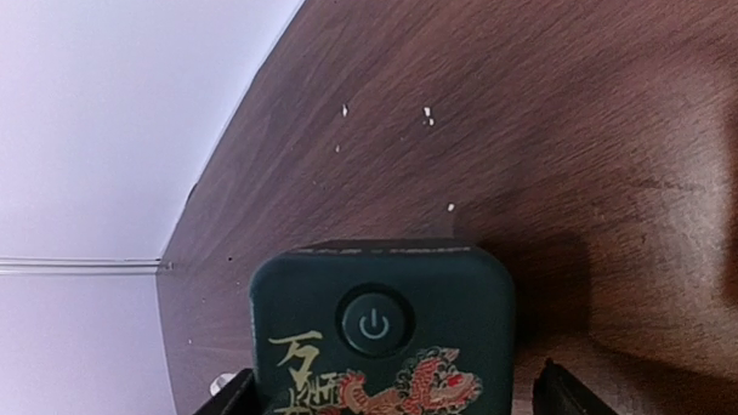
Prompt: From the wrist cam's point of view, where is the dark green cube plug at [382, 352] relative to the gripper's aim, horizontally and vertically?
A) left by 0.4 cm, up by 2.6 cm B) left by 0.4 cm, down by 2.6 cm
Response: A

